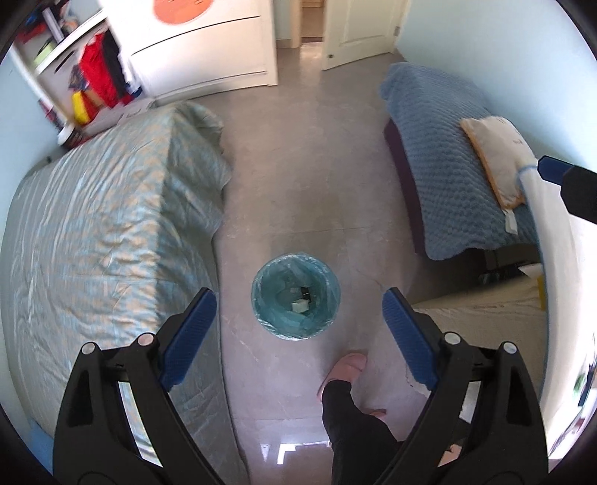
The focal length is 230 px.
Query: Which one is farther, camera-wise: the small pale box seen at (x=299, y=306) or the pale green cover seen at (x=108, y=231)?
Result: small pale box
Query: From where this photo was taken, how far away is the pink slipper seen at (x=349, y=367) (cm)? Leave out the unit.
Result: 72.6
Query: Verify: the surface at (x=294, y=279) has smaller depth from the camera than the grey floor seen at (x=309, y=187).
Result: yes
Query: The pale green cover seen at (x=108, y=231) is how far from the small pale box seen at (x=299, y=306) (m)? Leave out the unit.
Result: 0.626
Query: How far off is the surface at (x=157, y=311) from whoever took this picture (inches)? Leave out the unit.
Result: 17.1
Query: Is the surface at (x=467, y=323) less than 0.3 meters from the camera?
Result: no
